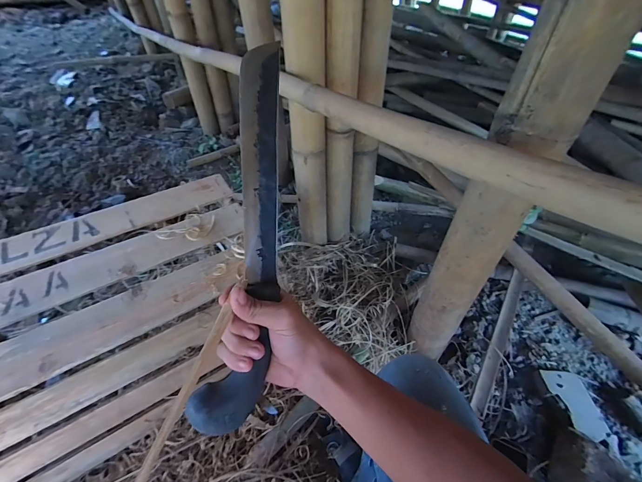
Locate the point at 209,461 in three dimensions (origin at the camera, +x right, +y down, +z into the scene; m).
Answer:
(-0.223, 0.439, 0.641)

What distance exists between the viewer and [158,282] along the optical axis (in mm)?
572

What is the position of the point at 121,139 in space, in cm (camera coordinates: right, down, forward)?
(-94.9, -48.3, 152.8)

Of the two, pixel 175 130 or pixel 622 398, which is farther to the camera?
pixel 175 130

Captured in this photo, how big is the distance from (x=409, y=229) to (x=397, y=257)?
19.5 centimetres

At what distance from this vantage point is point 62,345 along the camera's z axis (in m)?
0.485

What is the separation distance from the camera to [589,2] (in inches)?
12.63

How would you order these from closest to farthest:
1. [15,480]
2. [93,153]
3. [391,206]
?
[15,480] < [391,206] < [93,153]

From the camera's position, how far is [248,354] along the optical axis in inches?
11.56

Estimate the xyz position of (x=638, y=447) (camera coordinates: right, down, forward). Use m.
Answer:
(0.663, 0.432, 0.673)

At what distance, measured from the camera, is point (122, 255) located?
1.959 feet

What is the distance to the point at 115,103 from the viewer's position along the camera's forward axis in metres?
1.649

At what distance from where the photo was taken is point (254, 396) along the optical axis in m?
0.294

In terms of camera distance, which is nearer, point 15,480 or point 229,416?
point 229,416

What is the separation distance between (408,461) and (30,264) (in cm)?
70.4

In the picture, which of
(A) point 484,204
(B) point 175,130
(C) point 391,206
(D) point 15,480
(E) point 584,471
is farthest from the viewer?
(B) point 175,130

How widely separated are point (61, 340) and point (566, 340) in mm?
1104

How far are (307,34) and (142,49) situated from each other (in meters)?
2.061

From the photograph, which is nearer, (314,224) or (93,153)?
(314,224)

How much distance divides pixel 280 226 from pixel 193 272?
642 mm

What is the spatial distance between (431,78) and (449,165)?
140.2 centimetres

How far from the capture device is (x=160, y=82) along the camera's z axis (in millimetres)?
1897

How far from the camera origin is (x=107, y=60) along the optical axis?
2.092m
